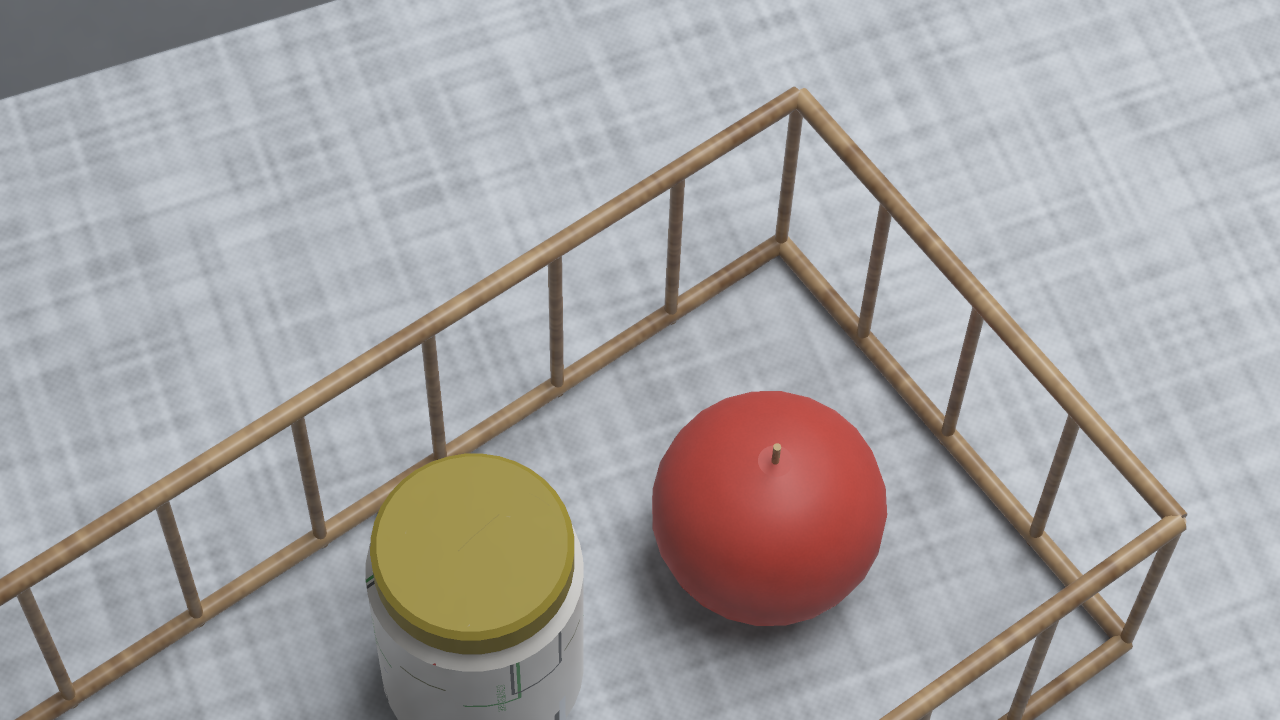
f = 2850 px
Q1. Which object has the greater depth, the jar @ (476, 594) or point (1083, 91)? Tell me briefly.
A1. It would be point (1083, 91).

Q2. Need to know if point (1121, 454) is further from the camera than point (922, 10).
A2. No

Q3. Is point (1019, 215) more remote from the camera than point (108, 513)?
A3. Yes

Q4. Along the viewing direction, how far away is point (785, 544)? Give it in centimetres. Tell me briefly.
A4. Its depth is about 89.5 cm.

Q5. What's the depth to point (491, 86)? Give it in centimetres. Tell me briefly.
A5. The camera is 104.7 cm from point (491, 86).

